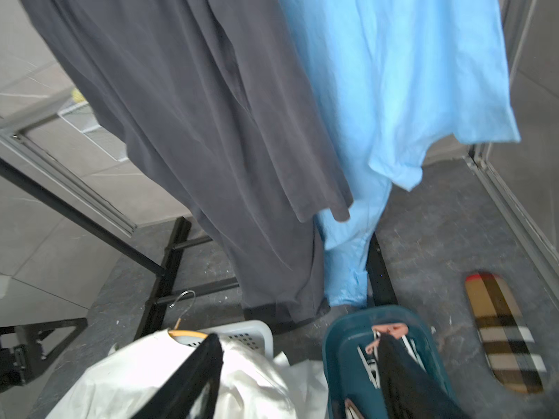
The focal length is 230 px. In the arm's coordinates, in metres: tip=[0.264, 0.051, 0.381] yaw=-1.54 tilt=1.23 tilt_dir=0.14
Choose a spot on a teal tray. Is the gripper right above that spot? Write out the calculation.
Teal tray: pixel (349, 332)
Spot straight below the gripper: (376, 418)
Offset right in the picture ≈ -0.024 m
Offset up in the picture ≈ 0.111 m
Picture right, in the arm's axes = (cos(yaw), sin(yaw)) = (cos(-1.54), sin(-1.54)) = (0.031, -1.000)
Picture up, in the arm's axes = (-sin(yaw), cos(yaw)) = (1.000, 0.031)
Move = offset right × picture right + offset up × picture up = -0.024 × (0.031, -1.000) + 0.111 × (1.000, 0.031) = (0.110, 0.027) m
Target = tip + move = (0.264, 0.051) + (0.110, 0.027) = (0.374, 0.078) m
Length of the move = √(0.110² + 0.027²) = 0.113 m
Lined up (within 0.02 m)? 0.113 ≥ 0.02, so no
